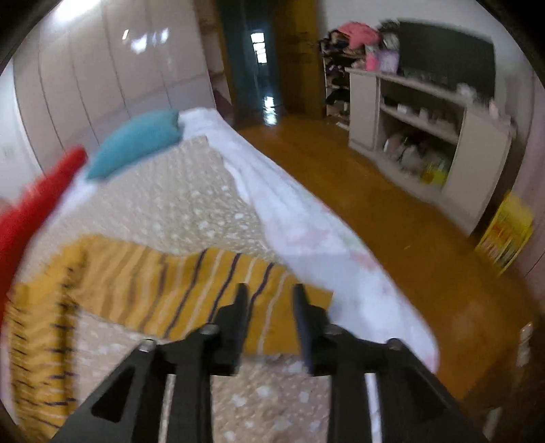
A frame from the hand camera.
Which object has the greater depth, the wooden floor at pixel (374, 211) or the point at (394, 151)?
point at (394, 151)
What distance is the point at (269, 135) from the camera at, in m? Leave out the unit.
1.931
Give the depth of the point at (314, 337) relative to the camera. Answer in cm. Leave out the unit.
7.5
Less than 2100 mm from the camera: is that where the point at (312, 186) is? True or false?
true
